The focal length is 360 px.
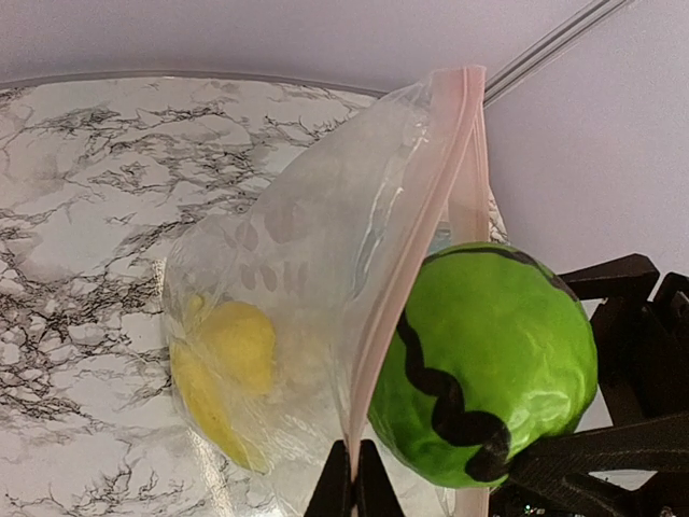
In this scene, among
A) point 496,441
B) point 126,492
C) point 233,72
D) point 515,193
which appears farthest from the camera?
point 515,193

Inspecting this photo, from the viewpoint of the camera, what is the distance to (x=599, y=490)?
0.077m

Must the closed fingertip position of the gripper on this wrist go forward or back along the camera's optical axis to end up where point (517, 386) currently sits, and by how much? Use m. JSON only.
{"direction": "back", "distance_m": 0.018}

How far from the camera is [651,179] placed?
0.466 metres

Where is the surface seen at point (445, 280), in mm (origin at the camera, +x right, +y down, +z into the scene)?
(25, 4, 94)

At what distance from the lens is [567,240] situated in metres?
0.624

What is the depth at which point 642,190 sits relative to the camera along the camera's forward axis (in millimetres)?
484

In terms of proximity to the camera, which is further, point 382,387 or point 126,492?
point 126,492

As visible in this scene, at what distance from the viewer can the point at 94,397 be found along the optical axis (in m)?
0.277

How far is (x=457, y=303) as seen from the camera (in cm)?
8.8

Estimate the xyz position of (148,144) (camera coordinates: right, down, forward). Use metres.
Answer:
(-0.246, -0.146, 0.378)

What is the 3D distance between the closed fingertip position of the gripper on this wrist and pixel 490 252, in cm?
6.9

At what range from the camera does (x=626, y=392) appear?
127 mm

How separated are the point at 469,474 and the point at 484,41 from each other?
69.5 cm

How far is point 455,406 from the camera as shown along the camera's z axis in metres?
0.080

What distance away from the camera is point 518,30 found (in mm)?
526

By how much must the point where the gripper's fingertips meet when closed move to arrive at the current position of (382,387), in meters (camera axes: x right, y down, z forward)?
(0.008, -0.020, 0.003)

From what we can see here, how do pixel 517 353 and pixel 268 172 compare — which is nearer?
pixel 517 353

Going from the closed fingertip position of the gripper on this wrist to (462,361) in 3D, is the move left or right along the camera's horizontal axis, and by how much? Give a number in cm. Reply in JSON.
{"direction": "right", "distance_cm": 2.5}

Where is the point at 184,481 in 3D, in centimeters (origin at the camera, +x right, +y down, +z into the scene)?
(-16.8, 21.8, 29.5)

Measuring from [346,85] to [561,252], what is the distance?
1.700 feet

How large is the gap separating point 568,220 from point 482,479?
679 millimetres

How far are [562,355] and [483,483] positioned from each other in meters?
0.039

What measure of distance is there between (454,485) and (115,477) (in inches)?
13.63

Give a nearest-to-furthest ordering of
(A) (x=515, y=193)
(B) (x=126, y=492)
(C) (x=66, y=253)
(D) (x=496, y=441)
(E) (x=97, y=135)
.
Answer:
(D) (x=496, y=441), (B) (x=126, y=492), (C) (x=66, y=253), (E) (x=97, y=135), (A) (x=515, y=193)

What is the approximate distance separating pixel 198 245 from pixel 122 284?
0.093 meters

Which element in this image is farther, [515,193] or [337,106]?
[515,193]
